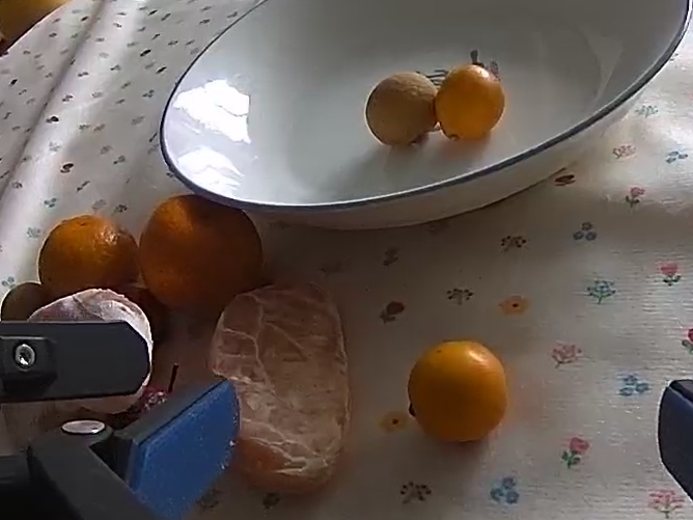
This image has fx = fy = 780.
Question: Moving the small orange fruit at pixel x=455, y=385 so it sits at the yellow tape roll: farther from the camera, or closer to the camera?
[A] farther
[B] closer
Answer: A

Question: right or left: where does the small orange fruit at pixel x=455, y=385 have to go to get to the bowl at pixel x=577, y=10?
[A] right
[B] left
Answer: A

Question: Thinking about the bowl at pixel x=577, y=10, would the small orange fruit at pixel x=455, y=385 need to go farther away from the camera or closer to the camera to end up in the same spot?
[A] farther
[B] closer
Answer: A

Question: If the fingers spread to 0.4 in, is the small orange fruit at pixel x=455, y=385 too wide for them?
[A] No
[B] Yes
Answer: B

